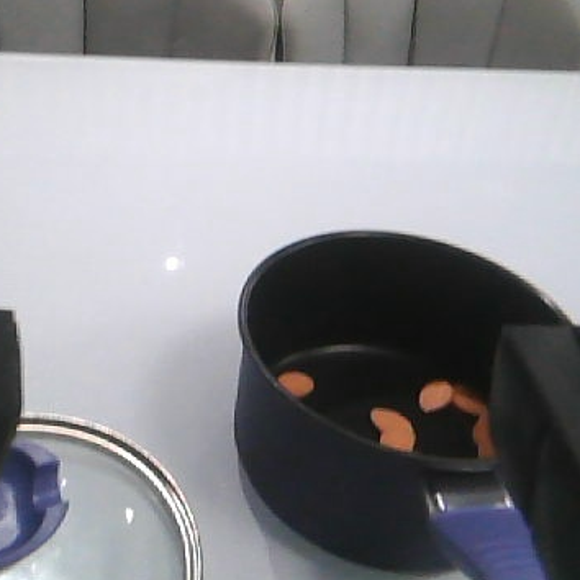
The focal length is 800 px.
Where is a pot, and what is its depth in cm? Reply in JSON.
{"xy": [369, 313], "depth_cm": 46.9}
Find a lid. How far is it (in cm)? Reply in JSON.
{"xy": [86, 526], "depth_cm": 36.9}
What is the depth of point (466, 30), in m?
1.233
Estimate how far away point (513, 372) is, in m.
0.101
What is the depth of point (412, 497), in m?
0.324
